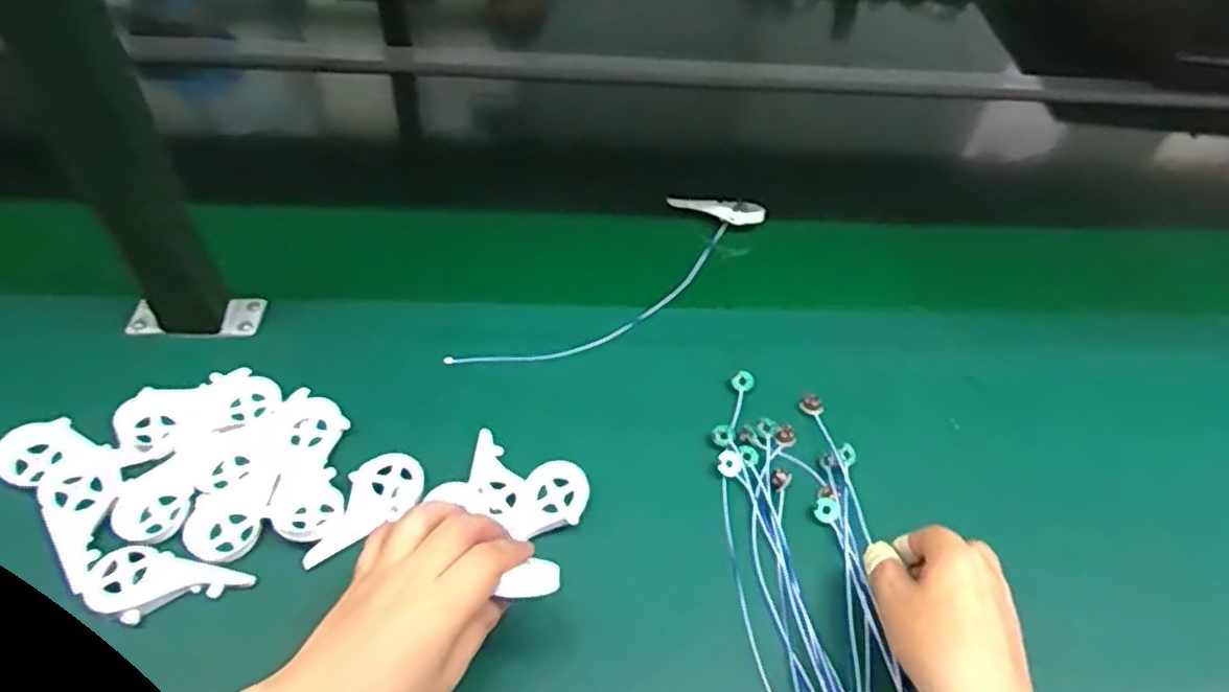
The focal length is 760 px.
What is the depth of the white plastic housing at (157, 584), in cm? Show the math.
Opposite edges: (80, 594), (256, 579)
True size ≈ 10.9 cm
Size in the image = √((256 − 80)² + (594 − 579)²) = 177 px
Depth = focal length × true size ÷ size in the image = 760 × 10.9 ÷ 177 = 46.8 cm
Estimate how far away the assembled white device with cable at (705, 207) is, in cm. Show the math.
Opposite edges: (444, 364), (765, 209)
True size ≈ 32.9 cm
Size in the image = √((765 − 444)² + (364 − 209)²) = 356 px
Depth = focal length × true size ÷ size in the image = 760 × 32.9 ÷ 356 = 70.2 cm
